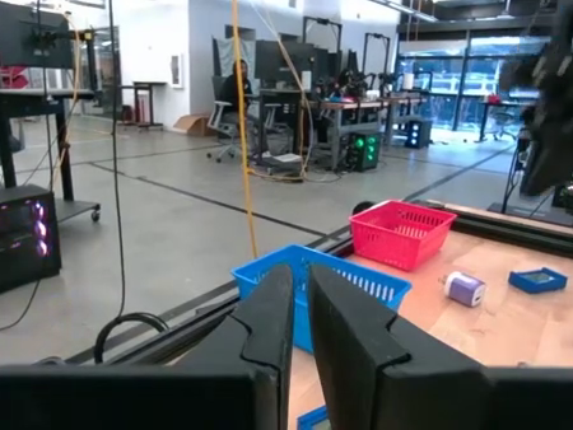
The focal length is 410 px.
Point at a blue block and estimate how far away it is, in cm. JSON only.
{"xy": [539, 281], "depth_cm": 52.7}
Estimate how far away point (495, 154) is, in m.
4.640
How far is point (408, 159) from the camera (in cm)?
498.9
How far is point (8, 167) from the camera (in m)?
2.490
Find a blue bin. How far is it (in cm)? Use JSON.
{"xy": [380, 284], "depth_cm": 43.9}
